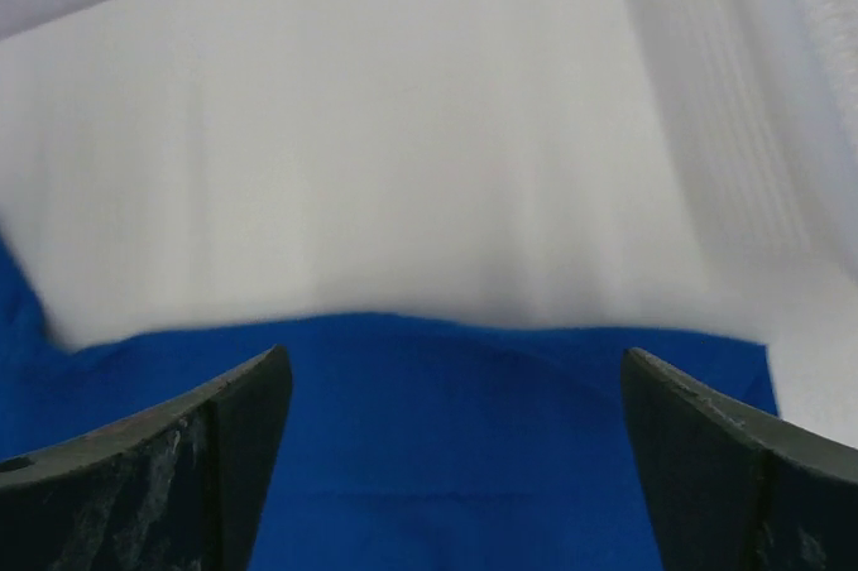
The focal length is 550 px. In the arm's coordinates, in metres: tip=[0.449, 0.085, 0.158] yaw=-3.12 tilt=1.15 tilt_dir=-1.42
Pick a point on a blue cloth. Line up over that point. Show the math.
Blue cloth: pixel (455, 478)
Where the gripper would land: (535, 395)
Error right in the picture: about -0.043 m
Error up in the picture: about -0.040 m
Picture right, in the arm's axes = (cos(yaw), sin(yaw)) = (cos(-3.12), sin(-3.12)) = (-1.000, -0.022)
Picture up, in the arm's axes = (-sin(yaw), cos(yaw)) = (0.022, -1.000)
Move = error right * picture right + error up * picture up = -0.043 * (-1.000, -0.022) + (-0.040) * (0.022, -1.000) = (0.042, 0.041) m
Goal = tip + move = (0.449, 0.085) + (0.042, 0.041) = (0.491, 0.126) m
Length of the move = sqrt(0.042^2 + 0.041^2) = 0.059 m
Lined up to begin with (within 0.02 m)? 0.059 >= 0.02, so no
